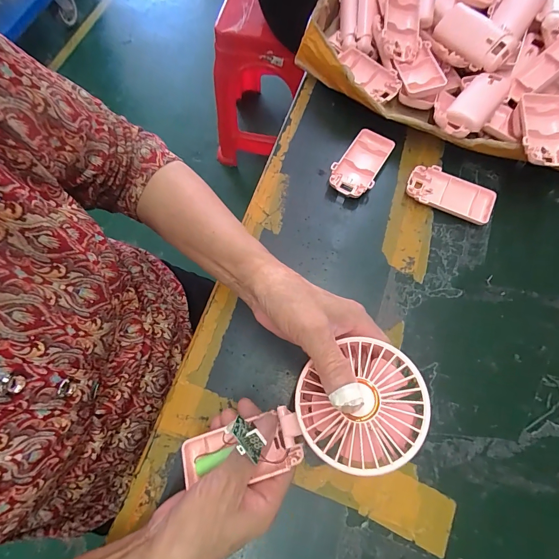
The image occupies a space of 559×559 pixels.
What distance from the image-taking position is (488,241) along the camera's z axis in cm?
38.4

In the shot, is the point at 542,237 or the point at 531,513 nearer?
the point at 531,513

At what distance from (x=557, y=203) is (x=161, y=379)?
0.494m

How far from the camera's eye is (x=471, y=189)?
1.295ft

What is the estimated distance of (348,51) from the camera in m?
0.452

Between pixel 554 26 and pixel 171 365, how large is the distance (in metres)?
0.588

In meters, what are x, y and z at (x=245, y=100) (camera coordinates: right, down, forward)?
(-0.148, -0.766, 1.472)

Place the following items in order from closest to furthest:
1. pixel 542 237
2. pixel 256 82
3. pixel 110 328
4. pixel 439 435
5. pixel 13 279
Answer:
pixel 13 279 → pixel 110 328 → pixel 439 435 → pixel 542 237 → pixel 256 82

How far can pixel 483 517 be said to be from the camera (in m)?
0.289

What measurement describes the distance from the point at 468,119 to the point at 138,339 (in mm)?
420

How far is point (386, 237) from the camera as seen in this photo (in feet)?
1.256

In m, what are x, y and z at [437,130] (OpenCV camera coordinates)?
(0.180, -0.171, 0.393)

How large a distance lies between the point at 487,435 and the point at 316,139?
374 mm

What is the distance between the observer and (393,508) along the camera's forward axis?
0.957 ft

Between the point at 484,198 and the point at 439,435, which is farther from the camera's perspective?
the point at 484,198

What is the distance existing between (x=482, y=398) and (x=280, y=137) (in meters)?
0.368

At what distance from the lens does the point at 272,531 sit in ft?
0.939

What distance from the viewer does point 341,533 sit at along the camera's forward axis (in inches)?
11.25

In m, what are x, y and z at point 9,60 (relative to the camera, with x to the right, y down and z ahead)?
(-0.159, -0.129, 0.202)

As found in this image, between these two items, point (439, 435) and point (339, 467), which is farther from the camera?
point (439, 435)

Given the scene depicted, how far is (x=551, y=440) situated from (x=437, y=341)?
4.98 inches

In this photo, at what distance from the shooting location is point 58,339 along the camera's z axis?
0.231 metres

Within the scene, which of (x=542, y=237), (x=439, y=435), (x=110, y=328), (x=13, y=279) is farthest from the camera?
(x=542, y=237)
